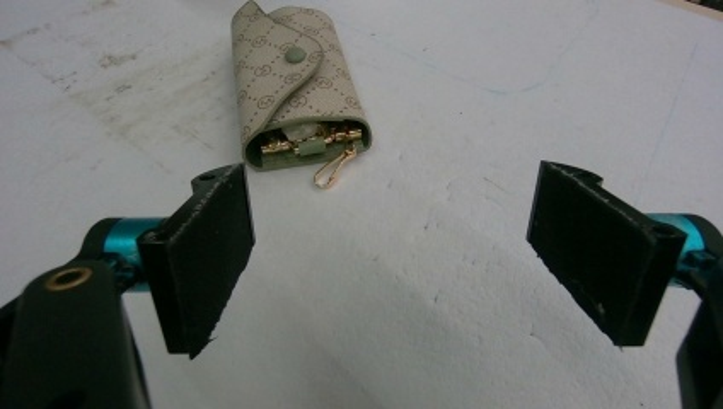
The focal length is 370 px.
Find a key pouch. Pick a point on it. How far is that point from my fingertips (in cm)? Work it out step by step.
Where the fingertips would meet: at (389, 232), depth ≈ 11.2 cm
Key pouch: at (304, 126), depth ≈ 17.1 cm
Ahead = object depth − fingertip depth = 17.1 − 11.2 = 5.9 cm
Right of the fingertips ≈ -3.5 cm
Down from the fingertips ≈ -4.4 cm
Distance = √(ahead² + right² + down²) = √(5.9² + (-3.5)² + (-4.4)²) = 8.1 cm
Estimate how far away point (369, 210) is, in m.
0.169
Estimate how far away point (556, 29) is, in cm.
27.0
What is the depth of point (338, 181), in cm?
17.8
